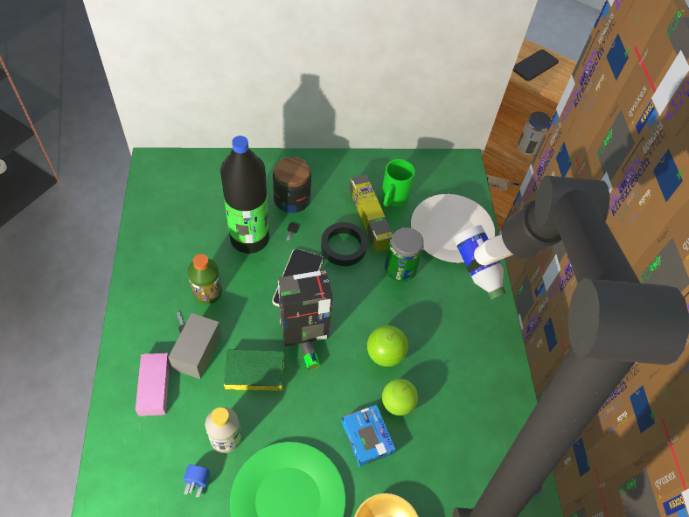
Input: How far into the scene is the box at <371, 213>, counting from the camera? Tell me briefly.
Output: Roughly 1.5 meters from the viewpoint.
Input: Check if the mug at <394, 188> is closer to camera than the bottle at <481, 274>. Return a boolean.
Output: false
Input: Measure the box at <371, 213> to the bottle at <481, 274>, straight line. Tell me briefly.
Output: approx 0.4 meters
